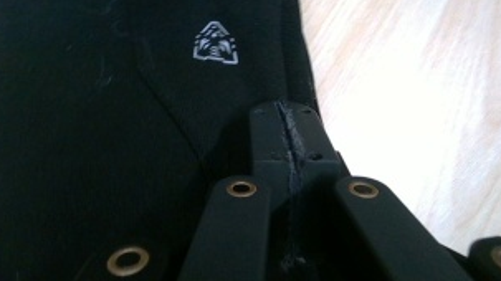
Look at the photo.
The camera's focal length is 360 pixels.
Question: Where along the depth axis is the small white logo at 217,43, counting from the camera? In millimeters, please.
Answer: 116 millimeters

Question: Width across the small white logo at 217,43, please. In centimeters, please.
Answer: 1.2 centimeters

